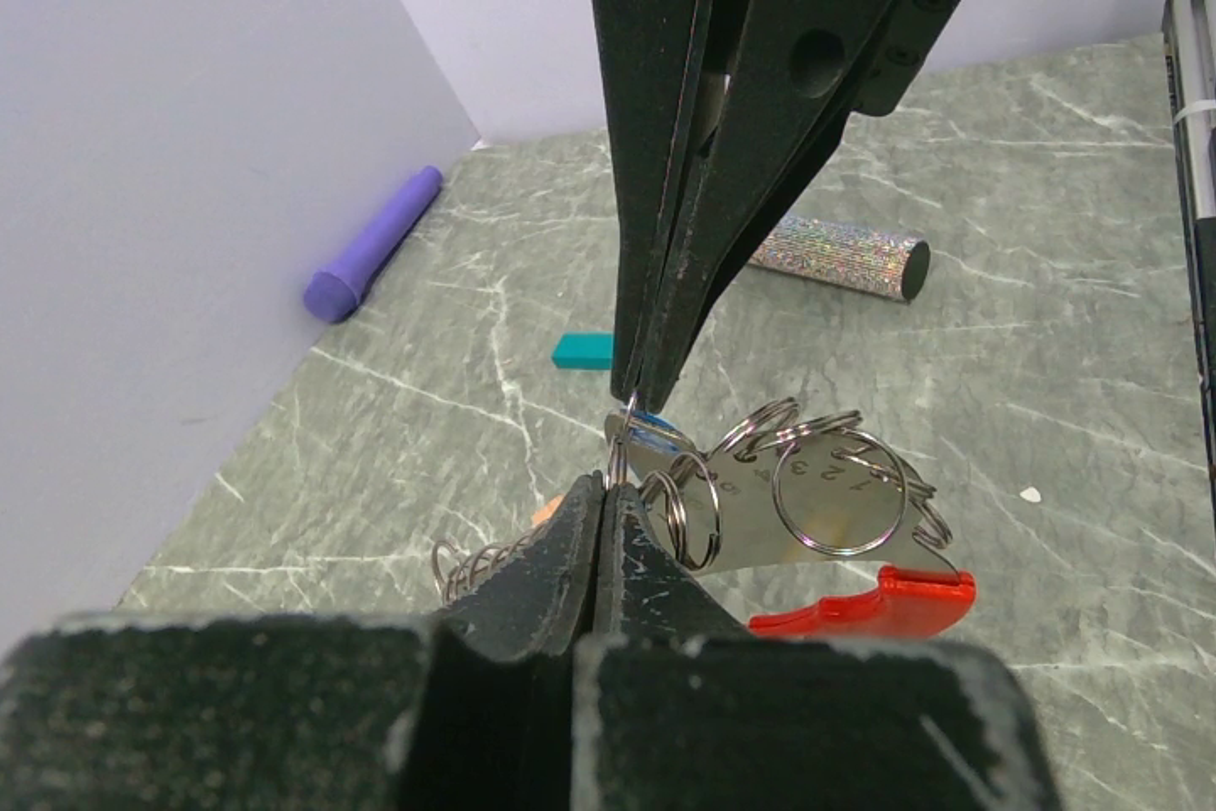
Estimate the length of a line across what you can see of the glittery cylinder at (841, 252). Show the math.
True size ≈ 3.9 cm
Opposite edges: (834, 283), (849, 224)
Size in the image = √((849 − 834)² + (283 − 224)²) = 61 px
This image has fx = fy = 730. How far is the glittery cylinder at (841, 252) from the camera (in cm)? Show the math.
Depth = focal length × true size / size in the image = 730 × 3.9 / 61 = 46.7 cm
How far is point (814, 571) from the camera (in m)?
0.375
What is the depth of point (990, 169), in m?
0.522
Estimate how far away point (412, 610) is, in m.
0.457
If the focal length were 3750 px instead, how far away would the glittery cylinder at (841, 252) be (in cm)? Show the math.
Depth = focal length × true size / size in the image = 3750 × 3.9 / 61 = 239.8 cm
